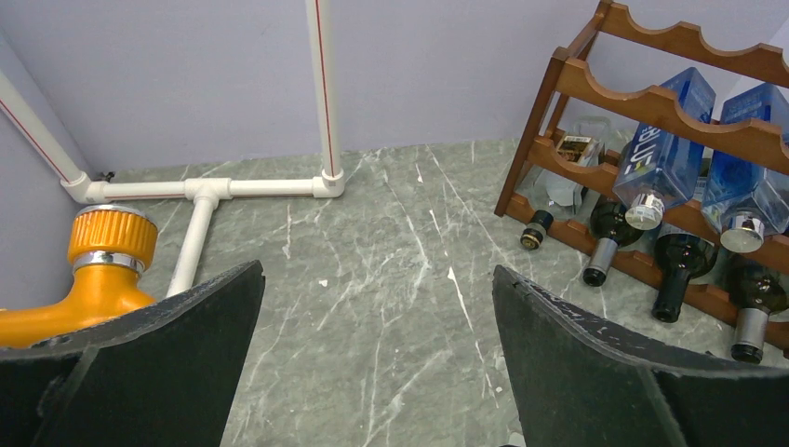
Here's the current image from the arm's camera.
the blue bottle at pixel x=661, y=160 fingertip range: 17 inches
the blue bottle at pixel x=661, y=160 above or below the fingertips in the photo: above
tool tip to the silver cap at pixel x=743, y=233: 18 inches
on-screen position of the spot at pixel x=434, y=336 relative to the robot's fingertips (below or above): below
